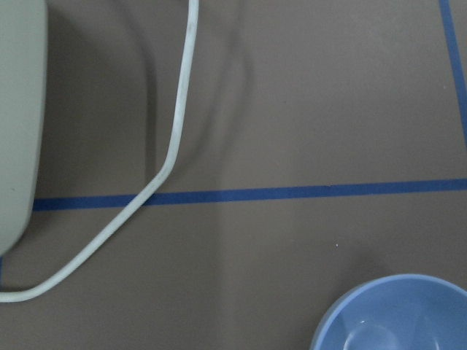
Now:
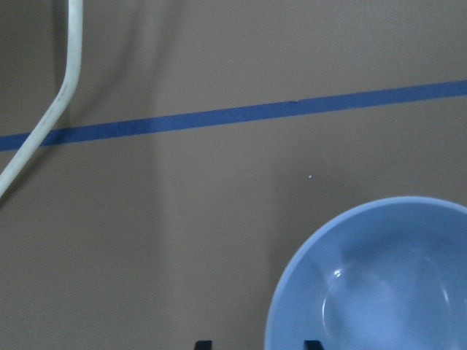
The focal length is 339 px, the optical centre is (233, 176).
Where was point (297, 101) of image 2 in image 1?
[330, 186]
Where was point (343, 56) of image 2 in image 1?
[366, 153]
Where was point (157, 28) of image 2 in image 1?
[227, 121]
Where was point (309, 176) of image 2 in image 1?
[336, 245]
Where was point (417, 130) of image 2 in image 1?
[420, 215]
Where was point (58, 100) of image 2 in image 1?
[156, 177]
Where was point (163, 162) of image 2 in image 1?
[225, 226]
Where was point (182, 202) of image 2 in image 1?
[238, 258]
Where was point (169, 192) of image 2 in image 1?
[228, 249]
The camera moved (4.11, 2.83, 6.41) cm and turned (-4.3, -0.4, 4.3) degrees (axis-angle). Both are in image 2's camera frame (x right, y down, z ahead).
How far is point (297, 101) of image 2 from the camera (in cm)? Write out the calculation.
Match in image 1: (330, 186)
Lens distortion: small
Corrected for the turn = (330, 186) rotated by (4.3, 0.4, -4.3) degrees = (332, 153)
Shift in y = 153 − 101 = 52 px
Pixels from centre = 153 − 176 = -23 px
Depth = (focal length × move down − pixels from centre × move ahead) / shift = (339 × 2.83 − (-23) × 6.41) / 52 = (959.37 − (-147.43)) / 52 = 1106.8 / 52 = 21.3 cm
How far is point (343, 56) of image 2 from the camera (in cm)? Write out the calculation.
Match in image 1: (366, 153)
Lens distortion: small
Corrected for the turn = (366, 153) rotated by (4.3, 0.4, -4.3) degrees = (367, 117)
Shift in y = 117 − 56 = 61 px
Pixels from centre = 117 − 176 = -59 px
Depth = (focal length × move down − pixels from centre × move ahead) / shift = (339 × 2.83 − (-59) × 6.41) / 61 = (959.37 − (-378.19)) / 61 = 1337.56 / 61 = 21.9 cm
